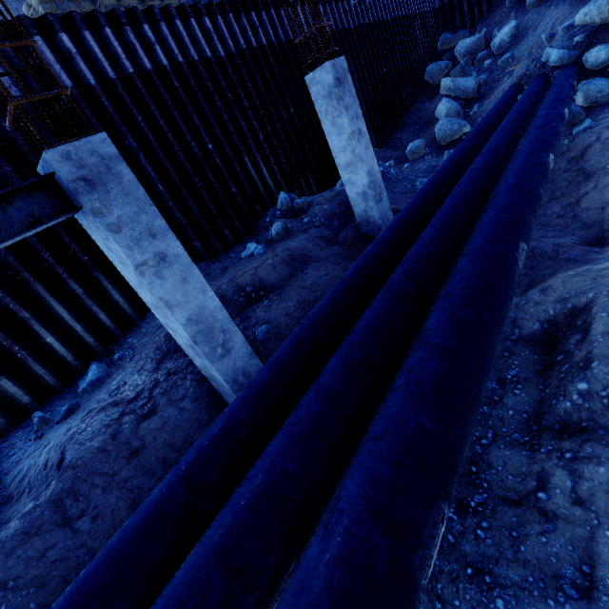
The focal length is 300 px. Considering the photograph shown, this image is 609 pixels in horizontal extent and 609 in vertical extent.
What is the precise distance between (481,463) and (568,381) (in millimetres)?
1451

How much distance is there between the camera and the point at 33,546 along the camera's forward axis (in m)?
3.82

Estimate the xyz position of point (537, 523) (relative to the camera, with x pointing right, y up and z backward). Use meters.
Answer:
(2.22, -2.10, -2.91)

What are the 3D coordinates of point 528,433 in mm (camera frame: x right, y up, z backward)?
(2707, -1557, -3678)

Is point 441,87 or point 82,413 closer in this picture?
point 82,413

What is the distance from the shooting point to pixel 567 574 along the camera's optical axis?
257cm

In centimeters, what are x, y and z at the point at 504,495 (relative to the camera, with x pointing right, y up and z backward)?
(212, -202, -322)

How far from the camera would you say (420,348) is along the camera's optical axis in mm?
2771

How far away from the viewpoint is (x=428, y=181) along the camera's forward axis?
662 cm

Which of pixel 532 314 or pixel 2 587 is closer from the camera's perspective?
pixel 2 587

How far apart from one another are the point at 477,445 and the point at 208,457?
10.3 ft

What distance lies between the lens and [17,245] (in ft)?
19.7

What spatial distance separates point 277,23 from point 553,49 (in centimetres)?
1033

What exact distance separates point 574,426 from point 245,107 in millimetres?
10879

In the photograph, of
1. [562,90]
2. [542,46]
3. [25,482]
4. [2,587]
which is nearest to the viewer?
[2,587]

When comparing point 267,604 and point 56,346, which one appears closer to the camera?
point 267,604

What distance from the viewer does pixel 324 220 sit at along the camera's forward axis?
27.6 ft

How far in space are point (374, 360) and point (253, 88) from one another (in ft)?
34.5

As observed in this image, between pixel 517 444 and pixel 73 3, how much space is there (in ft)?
41.3

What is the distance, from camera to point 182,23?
821 centimetres

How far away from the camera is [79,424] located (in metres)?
5.04

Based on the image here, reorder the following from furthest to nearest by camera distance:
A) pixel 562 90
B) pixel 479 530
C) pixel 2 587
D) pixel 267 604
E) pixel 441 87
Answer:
pixel 441 87
pixel 562 90
pixel 2 587
pixel 479 530
pixel 267 604

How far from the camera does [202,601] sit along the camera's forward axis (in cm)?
185
